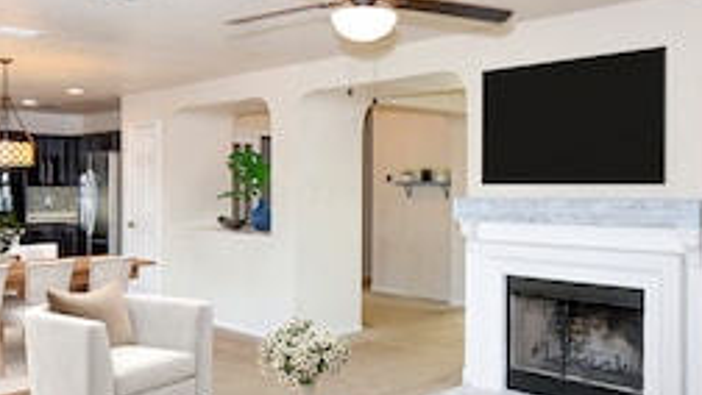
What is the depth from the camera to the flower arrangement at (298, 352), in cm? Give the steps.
Edges: (258, 352), (348, 352)
Physical size across the line of sight ≈ 35.8 cm
Size in the image = 348 − 258 = 90 px
Focal length ≈ 760 px
Distance = focal length × physical size ÷ size in the image = 760 × 35.8 ÷ 90 = 302.3 cm
